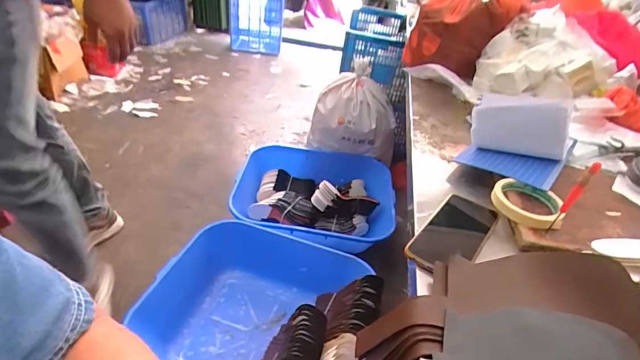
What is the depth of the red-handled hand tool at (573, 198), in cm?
45.3
